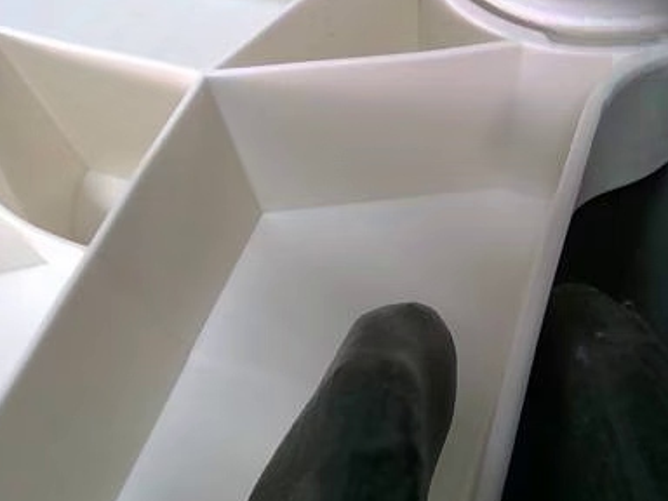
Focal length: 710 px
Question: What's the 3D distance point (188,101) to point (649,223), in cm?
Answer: Looks like 8.5 centimetres.

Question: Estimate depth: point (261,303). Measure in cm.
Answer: Looks like 13.9 centimetres.

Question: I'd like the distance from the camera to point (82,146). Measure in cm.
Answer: 15.7 centimetres, roughly.

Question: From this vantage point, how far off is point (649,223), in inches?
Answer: 4.9 inches or so.

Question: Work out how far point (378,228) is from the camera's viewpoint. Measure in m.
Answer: Somewhere near 0.143 metres.

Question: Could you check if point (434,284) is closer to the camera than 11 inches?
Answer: Yes

